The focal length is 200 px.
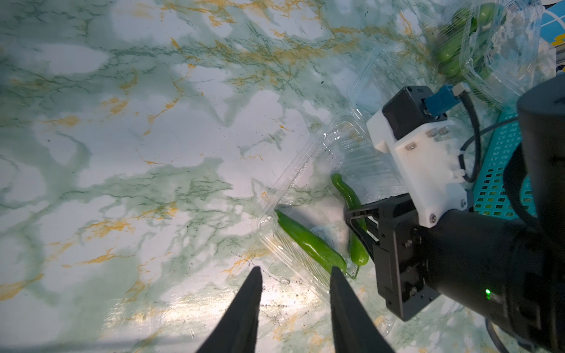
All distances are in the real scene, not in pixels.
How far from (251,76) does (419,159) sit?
168mm

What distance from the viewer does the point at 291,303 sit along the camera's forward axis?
21.3 centimetres

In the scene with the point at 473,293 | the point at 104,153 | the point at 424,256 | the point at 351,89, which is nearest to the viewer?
the point at 473,293

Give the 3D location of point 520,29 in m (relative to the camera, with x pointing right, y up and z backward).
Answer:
(0.472, 0.264, -0.405)

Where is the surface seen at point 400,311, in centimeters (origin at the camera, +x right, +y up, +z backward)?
(7.3, -9.2, -13.3)

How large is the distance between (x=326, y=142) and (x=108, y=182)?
207 mm

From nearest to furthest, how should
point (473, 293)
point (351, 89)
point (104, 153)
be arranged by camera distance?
point (473, 293), point (104, 153), point (351, 89)

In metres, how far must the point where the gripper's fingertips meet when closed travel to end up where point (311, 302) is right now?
0.157

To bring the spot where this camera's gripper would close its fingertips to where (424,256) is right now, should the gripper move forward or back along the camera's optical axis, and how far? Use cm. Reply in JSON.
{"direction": "forward", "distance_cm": 4.3}

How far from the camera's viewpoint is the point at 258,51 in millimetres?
207

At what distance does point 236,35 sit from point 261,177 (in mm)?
137

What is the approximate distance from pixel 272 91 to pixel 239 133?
56 millimetres

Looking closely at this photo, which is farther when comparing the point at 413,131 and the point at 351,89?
the point at 351,89

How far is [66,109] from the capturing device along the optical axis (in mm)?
152

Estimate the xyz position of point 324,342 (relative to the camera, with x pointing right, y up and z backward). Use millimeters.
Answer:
(37, -188, -224)

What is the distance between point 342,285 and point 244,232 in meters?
0.136

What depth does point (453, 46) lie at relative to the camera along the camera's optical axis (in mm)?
291

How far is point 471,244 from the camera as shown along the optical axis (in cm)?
11.9

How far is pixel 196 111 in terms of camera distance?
0.185 metres

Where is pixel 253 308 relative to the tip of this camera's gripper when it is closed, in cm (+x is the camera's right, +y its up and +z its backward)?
(-1.5, -0.2, 1.7)

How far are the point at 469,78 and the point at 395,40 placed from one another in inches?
5.23

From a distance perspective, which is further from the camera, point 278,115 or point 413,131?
point 278,115

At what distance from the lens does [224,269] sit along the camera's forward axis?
19.0 cm

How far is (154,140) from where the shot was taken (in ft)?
0.564

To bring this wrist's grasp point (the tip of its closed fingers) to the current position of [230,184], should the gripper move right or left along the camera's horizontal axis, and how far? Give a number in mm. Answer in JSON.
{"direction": "left", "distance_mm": 60}

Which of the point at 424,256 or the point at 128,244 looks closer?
the point at 424,256

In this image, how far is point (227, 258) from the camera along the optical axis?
19.1cm
